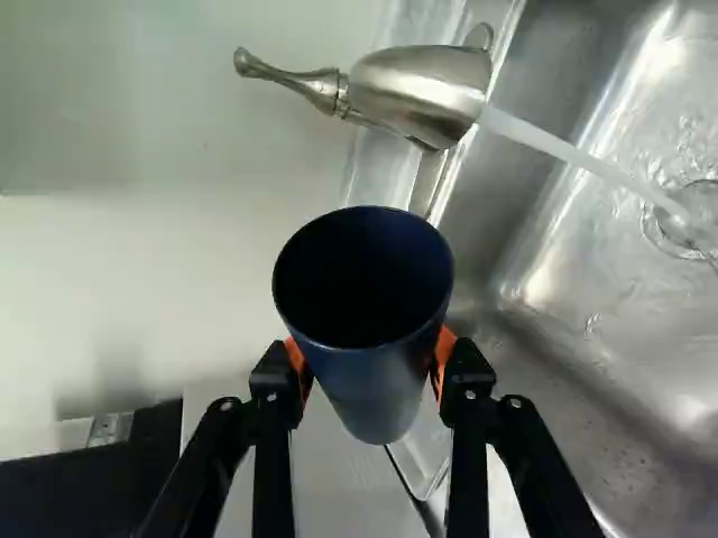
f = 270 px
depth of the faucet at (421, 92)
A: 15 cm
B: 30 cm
A

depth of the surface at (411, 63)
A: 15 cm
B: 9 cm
A

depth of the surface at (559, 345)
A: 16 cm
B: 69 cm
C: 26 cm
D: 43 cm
D

